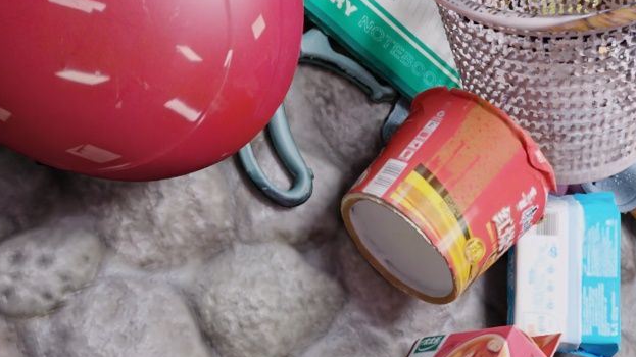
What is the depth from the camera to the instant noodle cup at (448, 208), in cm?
69.6
